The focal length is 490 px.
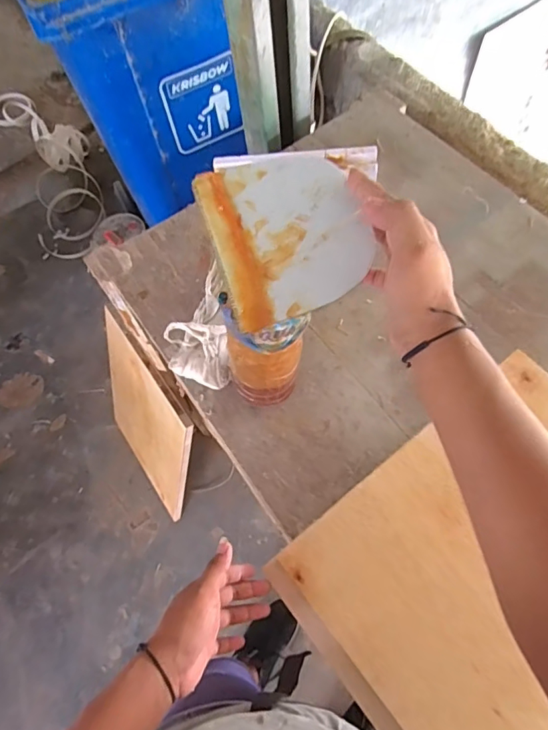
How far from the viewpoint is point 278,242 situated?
381 mm

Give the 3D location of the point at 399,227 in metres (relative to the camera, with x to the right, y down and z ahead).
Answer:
(0.078, -0.086, 0.305)

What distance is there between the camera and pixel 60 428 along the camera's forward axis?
1582mm

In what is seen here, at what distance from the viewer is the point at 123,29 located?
97.9 centimetres

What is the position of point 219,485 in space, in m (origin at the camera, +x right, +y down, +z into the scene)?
(-0.159, 0.353, 1.437)

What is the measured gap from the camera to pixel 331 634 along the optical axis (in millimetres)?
499

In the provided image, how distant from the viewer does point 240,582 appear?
532 millimetres

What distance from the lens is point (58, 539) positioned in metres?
1.424

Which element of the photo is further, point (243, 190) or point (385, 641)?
point (385, 641)

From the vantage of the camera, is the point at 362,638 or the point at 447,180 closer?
the point at 362,638

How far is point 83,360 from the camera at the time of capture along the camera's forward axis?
1.691 metres

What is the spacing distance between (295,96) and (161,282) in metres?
0.421

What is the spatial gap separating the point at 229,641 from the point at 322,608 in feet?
0.352

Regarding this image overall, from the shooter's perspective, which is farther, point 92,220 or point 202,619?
point 92,220

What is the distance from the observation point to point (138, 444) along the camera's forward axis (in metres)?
1.459

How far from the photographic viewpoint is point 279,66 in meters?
0.866

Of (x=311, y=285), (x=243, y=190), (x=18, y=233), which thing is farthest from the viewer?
(x=18, y=233)

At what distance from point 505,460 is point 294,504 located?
1.160 ft

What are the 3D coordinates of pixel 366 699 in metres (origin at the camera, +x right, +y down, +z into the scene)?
(0.090, 0.326, 0.478)

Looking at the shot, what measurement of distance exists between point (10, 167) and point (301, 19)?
1.889m

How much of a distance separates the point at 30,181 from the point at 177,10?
1.435m

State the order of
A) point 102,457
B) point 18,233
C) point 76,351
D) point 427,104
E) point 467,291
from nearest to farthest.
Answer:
1. point 467,291
2. point 427,104
3. point 102,457
4. point 76,351
5. point 18,233

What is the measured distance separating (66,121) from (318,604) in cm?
238.8
